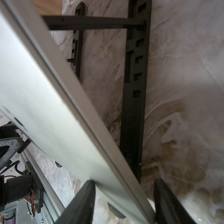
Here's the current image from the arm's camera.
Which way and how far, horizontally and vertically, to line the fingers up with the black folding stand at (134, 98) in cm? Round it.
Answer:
That's 1 cm right and 4 cm up.
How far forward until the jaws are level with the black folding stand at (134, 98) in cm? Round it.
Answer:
Approx. 7 cm.
